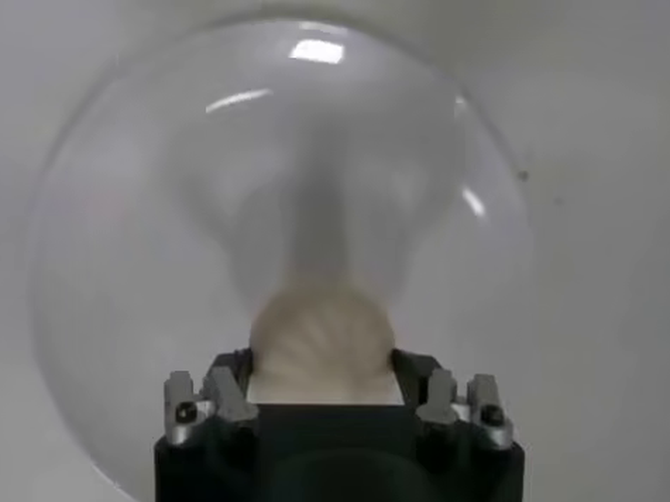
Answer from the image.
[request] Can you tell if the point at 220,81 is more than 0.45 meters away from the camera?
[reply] no
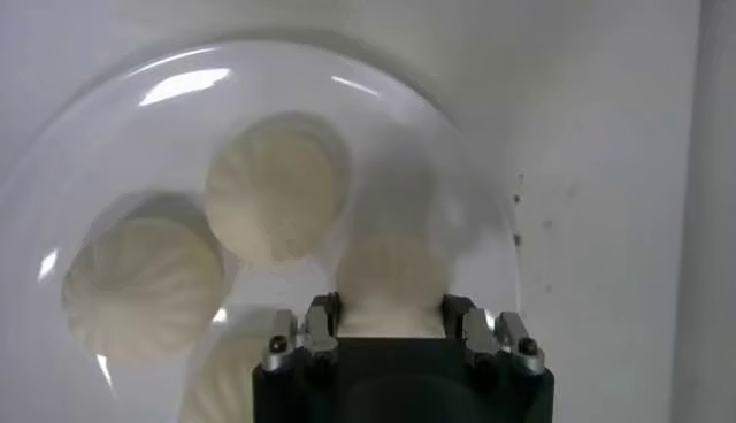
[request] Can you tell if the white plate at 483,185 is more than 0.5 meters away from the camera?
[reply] no
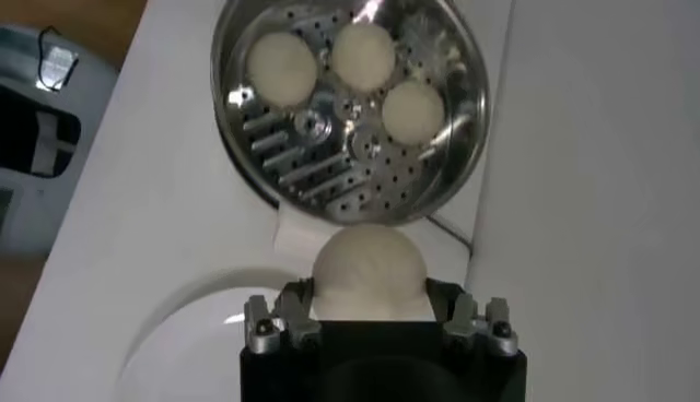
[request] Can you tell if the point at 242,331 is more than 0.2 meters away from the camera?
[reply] yes
